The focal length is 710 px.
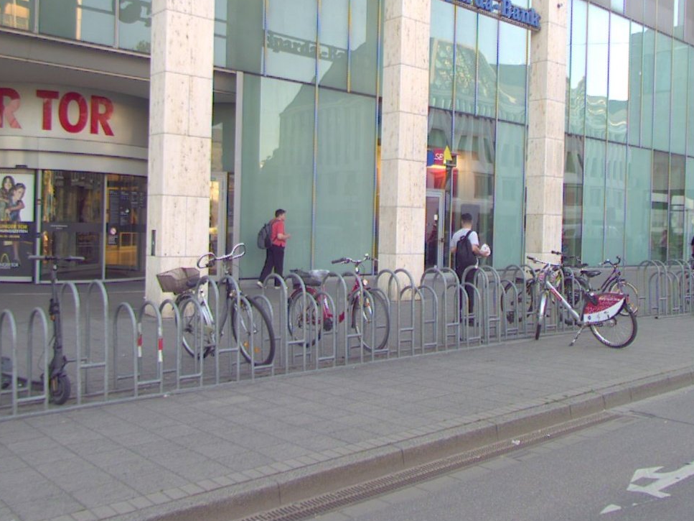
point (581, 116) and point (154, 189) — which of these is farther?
point (581, 116)

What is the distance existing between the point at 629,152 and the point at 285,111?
15.7 meters

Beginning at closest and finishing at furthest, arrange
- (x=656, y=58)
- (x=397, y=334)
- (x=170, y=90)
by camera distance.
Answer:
1. (x=397, y=334)
2. (x=170, y=90)
3. (x=656, y=58)

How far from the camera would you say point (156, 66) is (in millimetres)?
10872

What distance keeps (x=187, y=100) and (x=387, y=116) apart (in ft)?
15.5

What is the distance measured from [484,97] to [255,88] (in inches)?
317

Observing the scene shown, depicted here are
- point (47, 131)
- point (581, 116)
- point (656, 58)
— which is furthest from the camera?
point (656, 58)

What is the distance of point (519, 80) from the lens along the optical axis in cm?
2201

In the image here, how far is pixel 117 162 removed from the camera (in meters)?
15.9

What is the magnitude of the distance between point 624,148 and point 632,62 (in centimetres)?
310

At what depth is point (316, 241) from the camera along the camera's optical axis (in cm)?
1698

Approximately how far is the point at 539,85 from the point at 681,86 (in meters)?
15.0

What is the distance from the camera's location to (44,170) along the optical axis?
1525cm

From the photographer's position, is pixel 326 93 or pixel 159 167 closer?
pixel 159 167

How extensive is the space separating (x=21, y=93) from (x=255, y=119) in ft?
16.1

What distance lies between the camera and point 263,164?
15.9 meters

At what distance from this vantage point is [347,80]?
17.4 meters

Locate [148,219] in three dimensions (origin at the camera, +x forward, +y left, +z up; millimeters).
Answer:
(11050, 3107, 616)

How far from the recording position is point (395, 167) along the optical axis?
46.4 feet

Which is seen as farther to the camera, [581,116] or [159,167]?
[581,116]

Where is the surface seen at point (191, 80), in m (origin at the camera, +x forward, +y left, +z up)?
(10.94, 2.42, 2.70)

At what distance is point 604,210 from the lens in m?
25.6

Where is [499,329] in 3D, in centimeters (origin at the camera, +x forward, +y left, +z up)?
(1086, -229, -99)
